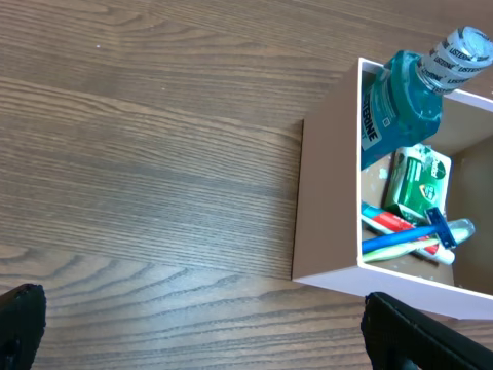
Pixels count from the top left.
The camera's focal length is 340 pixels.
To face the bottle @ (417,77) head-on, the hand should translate 16.0 cm to the right and 3.6 cm up.
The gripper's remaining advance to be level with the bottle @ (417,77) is 18.6 cm.
